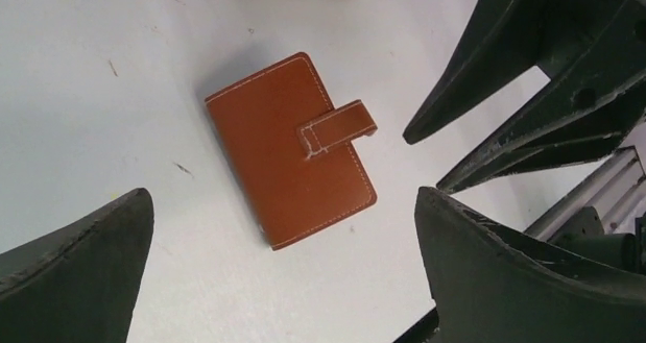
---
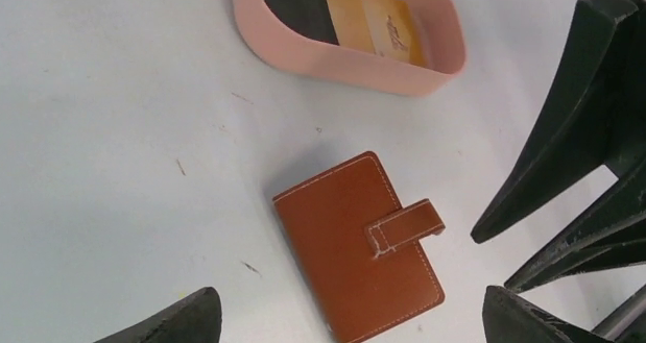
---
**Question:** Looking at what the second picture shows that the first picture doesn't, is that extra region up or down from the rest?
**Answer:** up

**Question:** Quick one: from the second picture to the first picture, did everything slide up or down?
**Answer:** up

